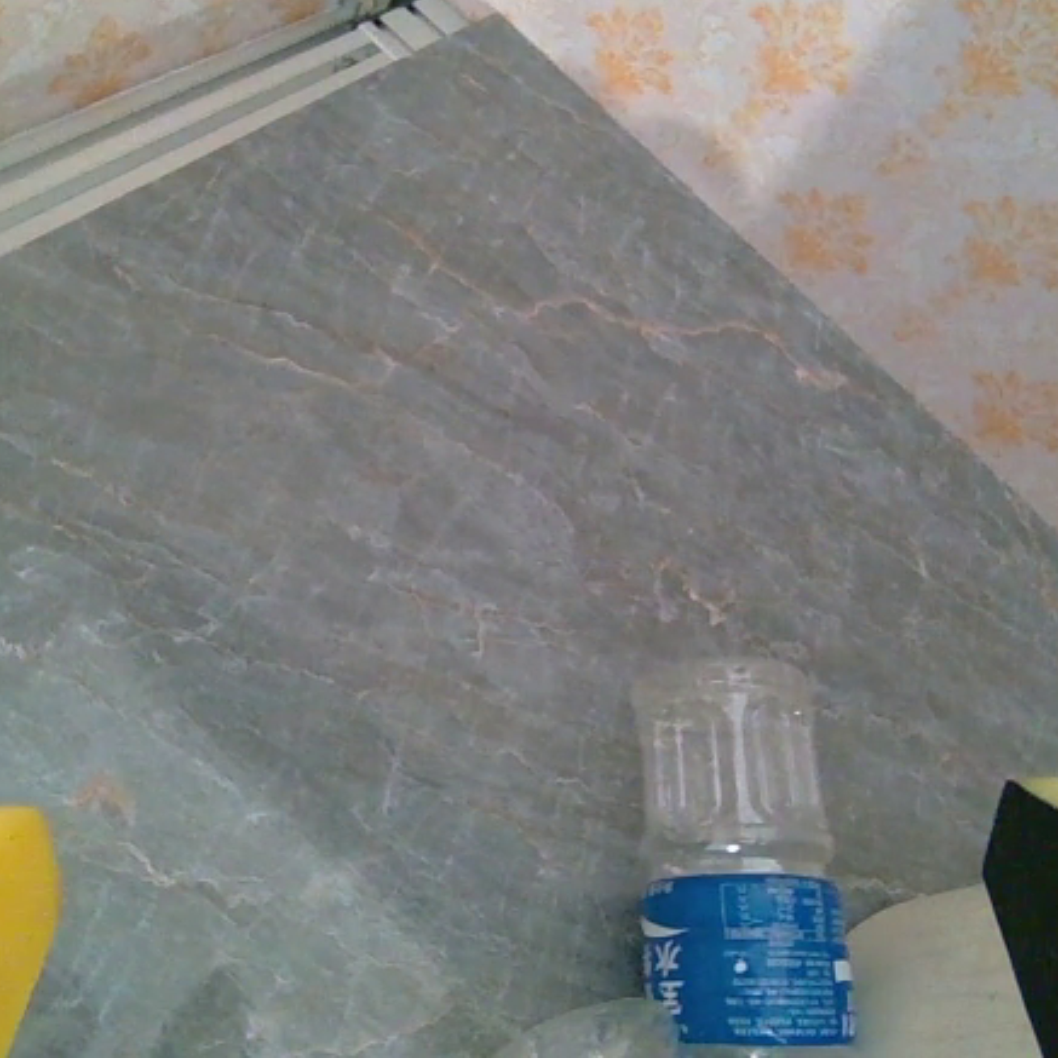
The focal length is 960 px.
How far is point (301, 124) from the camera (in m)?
0.441
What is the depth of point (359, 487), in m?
0.366
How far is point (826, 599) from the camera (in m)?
0.439
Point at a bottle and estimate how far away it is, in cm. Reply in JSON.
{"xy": [746, 962], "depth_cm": 27.8}
